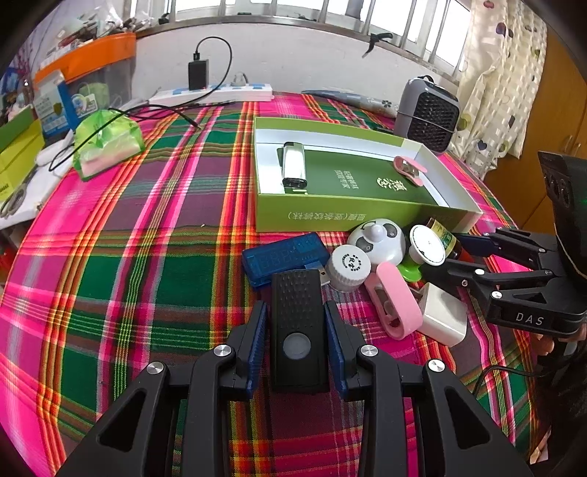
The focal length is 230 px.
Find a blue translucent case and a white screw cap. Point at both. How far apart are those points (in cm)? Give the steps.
Blue translucent case: at (284, 257), depth ≈ 13.5 cm
White screw cap: at (349, 268), depth ≈ 13.3 cm
Offset across the image ≈ 3.9 cm
Depth offset = 13.5 - 13.3 = 0.2 cm
Straight-line distance = √(offset across the image² + depth offset²) = √(3.9² + 0.2²) = 3.9 cm
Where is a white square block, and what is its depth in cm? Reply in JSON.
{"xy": [442, 317], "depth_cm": 11.8}
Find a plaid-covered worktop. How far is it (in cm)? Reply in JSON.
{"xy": [154, 279], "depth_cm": 12.7}
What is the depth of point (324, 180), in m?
0.213
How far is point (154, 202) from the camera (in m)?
0.169
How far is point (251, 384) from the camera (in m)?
0.068
